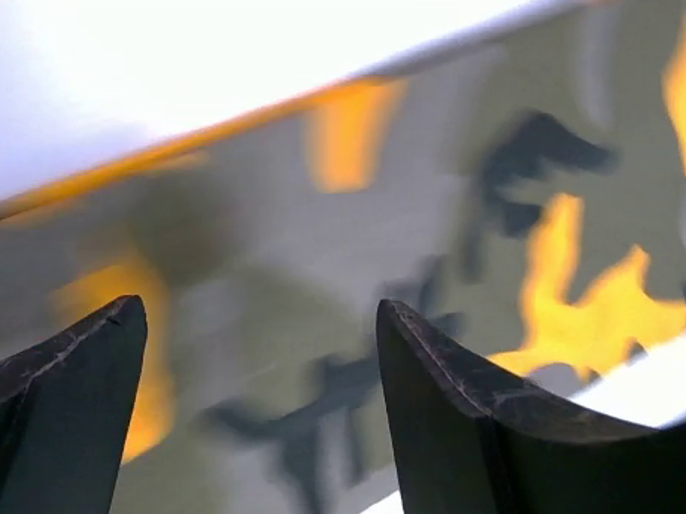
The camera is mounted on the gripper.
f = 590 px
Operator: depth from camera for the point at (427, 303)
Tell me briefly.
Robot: About 241 mm from the camera.
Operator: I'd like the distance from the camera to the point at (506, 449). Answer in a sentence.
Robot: I'd say 67 mm.
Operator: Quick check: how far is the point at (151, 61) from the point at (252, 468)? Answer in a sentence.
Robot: I get 161 mm.
